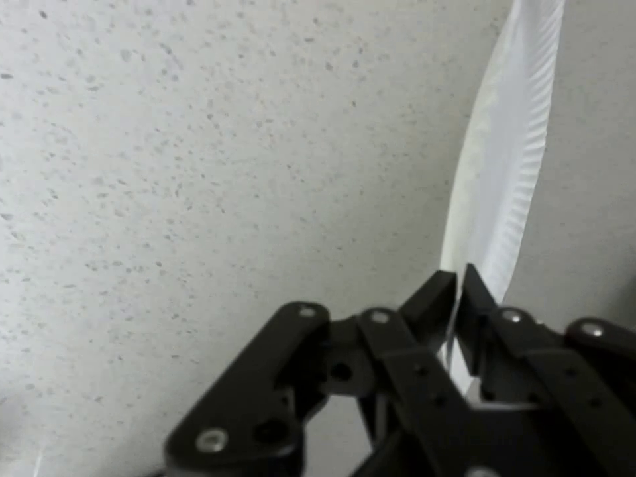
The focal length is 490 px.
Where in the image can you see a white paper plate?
(504,158)

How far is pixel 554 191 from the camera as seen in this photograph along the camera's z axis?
39.3 cm

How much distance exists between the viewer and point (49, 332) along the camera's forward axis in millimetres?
290

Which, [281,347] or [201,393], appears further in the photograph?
[201,393]

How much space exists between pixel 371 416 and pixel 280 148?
0.604 feet

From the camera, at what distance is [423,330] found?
118 mm

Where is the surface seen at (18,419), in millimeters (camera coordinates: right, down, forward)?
(-186, 113, 319)

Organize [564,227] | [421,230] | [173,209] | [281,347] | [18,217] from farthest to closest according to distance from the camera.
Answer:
[564,227], [421,230], [173,209], [18,217], [281,347]

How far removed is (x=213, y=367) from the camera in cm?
35.9

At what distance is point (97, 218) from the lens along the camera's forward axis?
26.1 centimetres

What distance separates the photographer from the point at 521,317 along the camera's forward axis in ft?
0.403

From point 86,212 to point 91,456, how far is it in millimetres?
207

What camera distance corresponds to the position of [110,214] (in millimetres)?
263

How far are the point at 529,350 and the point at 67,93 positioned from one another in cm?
21.5

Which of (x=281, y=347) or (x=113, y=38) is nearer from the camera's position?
(x=281, y=347)

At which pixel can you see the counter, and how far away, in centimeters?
[228,165], 27.0 centimeters

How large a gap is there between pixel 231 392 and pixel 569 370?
0.067m

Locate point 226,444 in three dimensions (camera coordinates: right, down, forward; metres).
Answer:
(-0.015, 0.035, 0.084)

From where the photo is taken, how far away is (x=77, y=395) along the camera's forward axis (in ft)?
1.068
